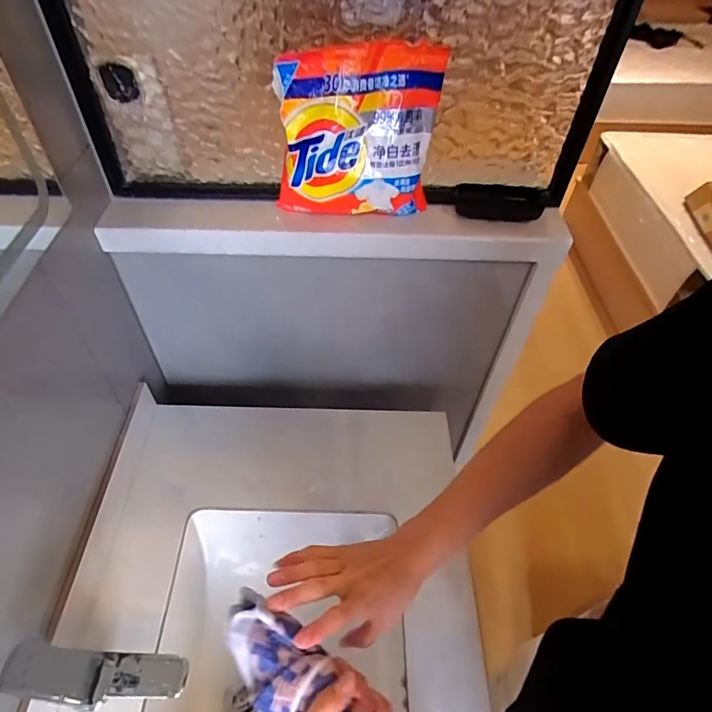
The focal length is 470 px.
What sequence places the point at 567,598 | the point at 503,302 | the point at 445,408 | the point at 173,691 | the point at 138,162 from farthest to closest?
the point at 567,598 > the point at 445,408 > the point at 503,302 > the point at 138,162 > the point at 173,691

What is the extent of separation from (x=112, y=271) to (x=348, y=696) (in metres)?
0.58

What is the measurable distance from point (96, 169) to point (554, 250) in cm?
59.1

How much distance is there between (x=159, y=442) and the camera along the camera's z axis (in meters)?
0.69

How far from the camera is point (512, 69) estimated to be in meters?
0.52

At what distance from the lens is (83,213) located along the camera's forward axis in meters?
0.60

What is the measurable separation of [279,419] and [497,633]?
1.15 metres

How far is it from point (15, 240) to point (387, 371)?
0.57 metres

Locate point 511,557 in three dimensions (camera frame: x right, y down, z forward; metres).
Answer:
(0.475, 0.620, 1.420)

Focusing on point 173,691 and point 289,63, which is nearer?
point 173,691

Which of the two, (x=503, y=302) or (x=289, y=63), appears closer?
(x=289, y=63)

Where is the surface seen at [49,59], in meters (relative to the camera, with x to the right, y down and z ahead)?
(-0.324, -0.311, 0.497)

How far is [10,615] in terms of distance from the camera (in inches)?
19.75

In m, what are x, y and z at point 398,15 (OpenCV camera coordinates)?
(0.042, -0.342, 0.490)

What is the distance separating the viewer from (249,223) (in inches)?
25.97

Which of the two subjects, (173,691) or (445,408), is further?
(445,408)

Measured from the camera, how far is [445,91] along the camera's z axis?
536mm

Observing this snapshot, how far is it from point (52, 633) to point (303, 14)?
73.2 cm

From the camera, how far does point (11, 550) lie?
53.2cm

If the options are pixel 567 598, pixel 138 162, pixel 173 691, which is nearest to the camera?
pixel 173 691

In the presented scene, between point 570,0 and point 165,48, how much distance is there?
41.2cm

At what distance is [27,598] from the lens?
1.702 ft

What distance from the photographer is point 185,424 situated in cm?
72.2
